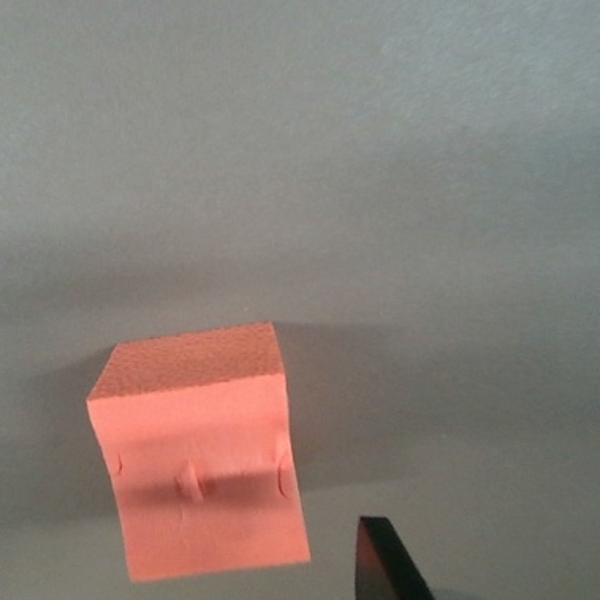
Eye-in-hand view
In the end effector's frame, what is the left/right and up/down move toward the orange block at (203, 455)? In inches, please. Right: 0.3 in / up: 0.9 in
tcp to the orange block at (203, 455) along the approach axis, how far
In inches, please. Approx. 0.5 in
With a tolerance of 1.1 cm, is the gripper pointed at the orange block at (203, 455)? No
